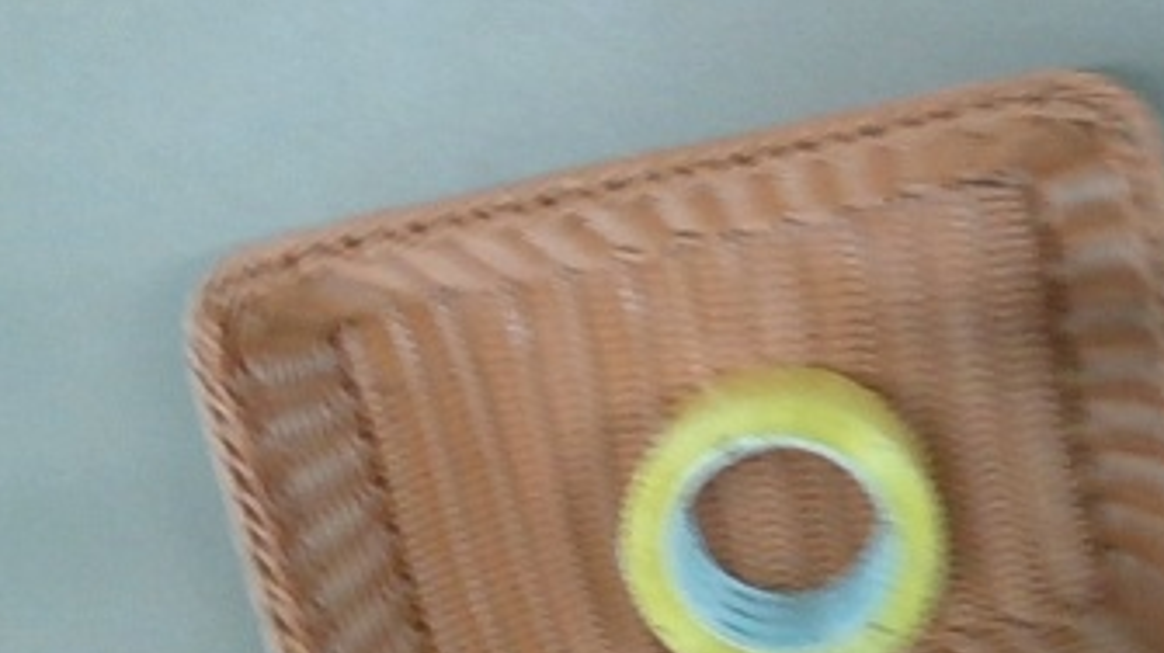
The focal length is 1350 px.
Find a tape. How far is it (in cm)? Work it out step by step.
Pixel: (665, 588)
Opposite edges: (633, 600), (930, 473)
Apparent span = sqrt((930 - 633)**2 + (600 - 473)**2) = 323 px
Actual span ~ 11.7 cm
Distance = focal length * actual span / apparent span = 1350 * 11.7 / 323 = 48.9 cm
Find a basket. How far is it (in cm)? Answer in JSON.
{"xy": [300, 498], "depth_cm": 50.9}
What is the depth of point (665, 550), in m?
0.488
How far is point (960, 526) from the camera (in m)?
0.528
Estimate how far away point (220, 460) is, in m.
0.486
